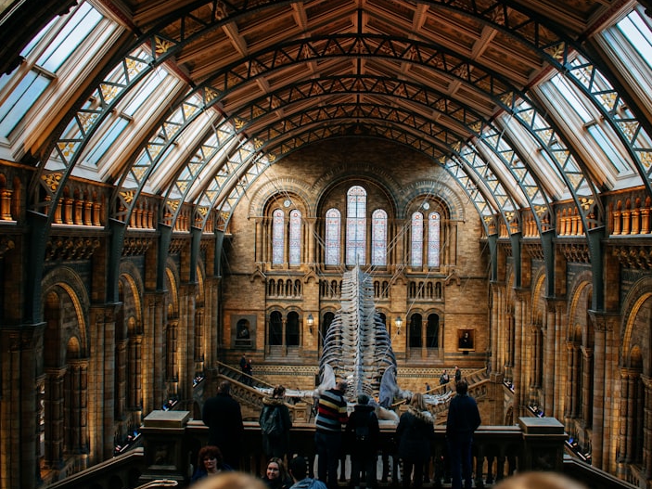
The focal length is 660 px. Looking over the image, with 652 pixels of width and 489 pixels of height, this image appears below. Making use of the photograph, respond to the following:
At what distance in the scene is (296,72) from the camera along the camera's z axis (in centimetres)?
2071

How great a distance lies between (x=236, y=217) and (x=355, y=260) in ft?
21.4

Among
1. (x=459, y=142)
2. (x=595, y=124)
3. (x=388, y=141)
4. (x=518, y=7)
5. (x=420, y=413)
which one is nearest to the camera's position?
(x=420, y=413)

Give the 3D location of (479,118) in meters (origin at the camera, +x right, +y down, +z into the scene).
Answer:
(4.99, -4.12, 21.14)

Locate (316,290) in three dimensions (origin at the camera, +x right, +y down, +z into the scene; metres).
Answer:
(-0.46, 2.39, 34.09)

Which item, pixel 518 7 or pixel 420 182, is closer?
pixel 518 7

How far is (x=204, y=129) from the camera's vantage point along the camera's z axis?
20200mm

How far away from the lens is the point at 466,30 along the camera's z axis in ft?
48.7

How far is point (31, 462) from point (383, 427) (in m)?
7.63

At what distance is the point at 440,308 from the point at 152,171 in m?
20.0

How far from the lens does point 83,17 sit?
442 inches

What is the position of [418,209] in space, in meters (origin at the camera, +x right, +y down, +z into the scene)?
(4.82, -1.83, 33.89)

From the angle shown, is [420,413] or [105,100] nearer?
[420,413]

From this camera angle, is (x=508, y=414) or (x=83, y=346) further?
(x=508, y=414)

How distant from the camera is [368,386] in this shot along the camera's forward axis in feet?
57.4

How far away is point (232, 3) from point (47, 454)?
1082cm

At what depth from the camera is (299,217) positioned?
113 feet

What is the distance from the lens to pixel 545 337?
21.9 metres

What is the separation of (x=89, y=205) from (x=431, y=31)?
371 inches

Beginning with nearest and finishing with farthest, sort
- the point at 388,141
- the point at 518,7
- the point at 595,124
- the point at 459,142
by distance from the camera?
the point at 518,7 → the point at 595,124 → the point at 459,142 → the point at 388,141

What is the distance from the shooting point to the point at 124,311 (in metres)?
20.1

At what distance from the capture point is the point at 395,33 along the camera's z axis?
17443 mm

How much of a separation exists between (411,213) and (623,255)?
61.3 feet
